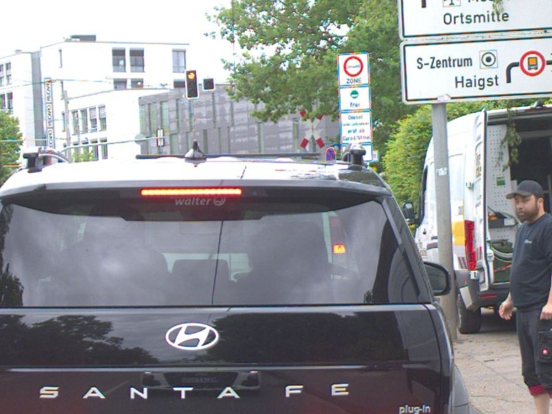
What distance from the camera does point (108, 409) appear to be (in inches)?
260

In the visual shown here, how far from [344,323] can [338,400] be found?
10.0 inches

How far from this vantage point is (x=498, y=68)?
2403 centimetres

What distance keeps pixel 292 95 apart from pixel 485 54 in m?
42.5

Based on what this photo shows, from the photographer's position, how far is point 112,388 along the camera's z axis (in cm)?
669

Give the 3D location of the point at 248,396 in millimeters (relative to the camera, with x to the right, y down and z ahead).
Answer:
(-85, 589, 6643)

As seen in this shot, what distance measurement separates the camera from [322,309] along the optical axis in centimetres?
672

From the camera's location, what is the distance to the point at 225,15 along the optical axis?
63.6 meters

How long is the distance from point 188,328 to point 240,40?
5772 cm

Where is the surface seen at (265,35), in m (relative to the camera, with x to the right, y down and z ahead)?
(-0.32, -5.14, 64.37)

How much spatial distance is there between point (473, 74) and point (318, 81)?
38.8 metres

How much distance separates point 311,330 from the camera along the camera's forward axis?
6735mm

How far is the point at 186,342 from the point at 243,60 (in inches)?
2351

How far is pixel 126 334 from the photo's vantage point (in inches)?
260

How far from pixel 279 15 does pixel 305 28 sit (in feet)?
2.89

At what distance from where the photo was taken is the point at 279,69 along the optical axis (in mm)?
65114

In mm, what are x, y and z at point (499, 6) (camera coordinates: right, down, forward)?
(2510, -2235, 24018)

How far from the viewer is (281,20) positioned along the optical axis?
64.0 m
